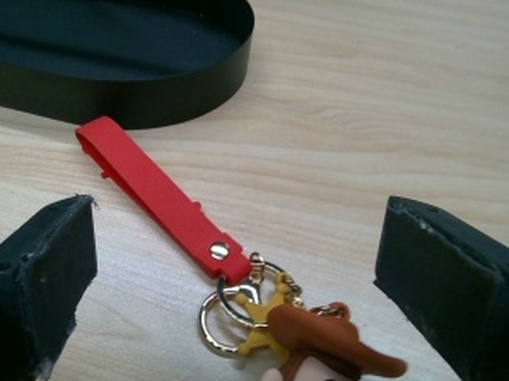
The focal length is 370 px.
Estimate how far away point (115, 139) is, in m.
0.17
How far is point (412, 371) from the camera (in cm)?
12.4
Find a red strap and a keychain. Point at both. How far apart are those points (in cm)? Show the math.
Red strap: at (115, 151), depth: about 16.9 cm
Keychain: at (311, 337), depth: about 10.0 cm
Difference across the image: about 9.2 cm
Depth difference = 16.9 - 10.0 = 6.9 cm
Total distance = sqrt(difference across the image^2 + depth difference^2) = sqrt(9.2^2 + 6.9^2) = 11.5 cm
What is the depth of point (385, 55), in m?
0.27
